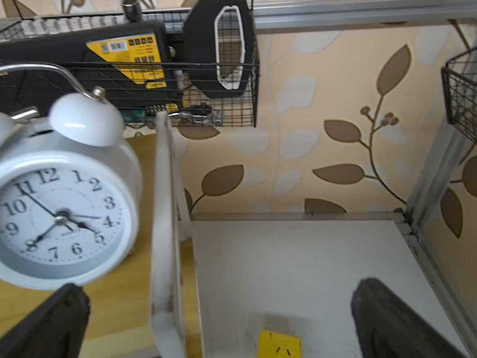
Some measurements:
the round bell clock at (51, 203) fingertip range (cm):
11
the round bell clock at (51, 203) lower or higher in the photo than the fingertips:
higher
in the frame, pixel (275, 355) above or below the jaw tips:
below
